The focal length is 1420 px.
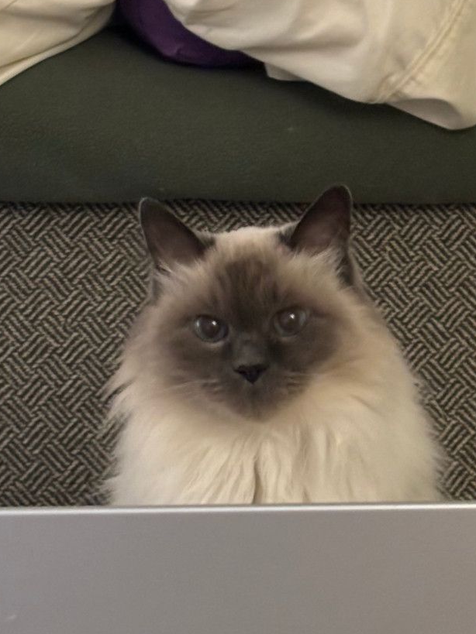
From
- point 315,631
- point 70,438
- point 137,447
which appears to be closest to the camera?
point 315,631

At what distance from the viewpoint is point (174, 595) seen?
27.6 inches

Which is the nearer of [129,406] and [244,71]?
[129,406]

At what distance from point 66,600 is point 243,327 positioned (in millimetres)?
775

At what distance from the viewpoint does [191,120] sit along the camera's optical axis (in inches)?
72.6

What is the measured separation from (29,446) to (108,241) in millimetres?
287

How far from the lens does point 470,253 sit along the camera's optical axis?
6.22 ft

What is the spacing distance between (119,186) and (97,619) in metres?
1.20

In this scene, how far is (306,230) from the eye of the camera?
1519 mm

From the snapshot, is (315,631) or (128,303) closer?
(315,631)

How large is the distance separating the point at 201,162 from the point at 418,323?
347 millimetres

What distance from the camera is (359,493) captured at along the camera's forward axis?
1432mm

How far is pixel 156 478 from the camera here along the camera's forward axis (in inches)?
57.8

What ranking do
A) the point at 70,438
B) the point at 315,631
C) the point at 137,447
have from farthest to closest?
the point at 70,438 > the point at 137,447 > the point at 315,631

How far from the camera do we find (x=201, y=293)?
4.89ft

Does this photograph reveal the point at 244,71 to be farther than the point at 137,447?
Yes

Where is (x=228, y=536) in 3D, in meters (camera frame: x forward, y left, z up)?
(0.70, 0.00, -0.11)

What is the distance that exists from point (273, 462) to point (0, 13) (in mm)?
714

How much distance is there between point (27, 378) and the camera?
5.98ft

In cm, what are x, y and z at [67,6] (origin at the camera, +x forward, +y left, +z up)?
(185, 21, 39)

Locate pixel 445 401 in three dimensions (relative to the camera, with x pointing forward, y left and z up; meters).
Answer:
(1.84, -0.27, -0.11)

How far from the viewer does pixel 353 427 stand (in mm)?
1458

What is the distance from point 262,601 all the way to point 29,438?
1.14 m
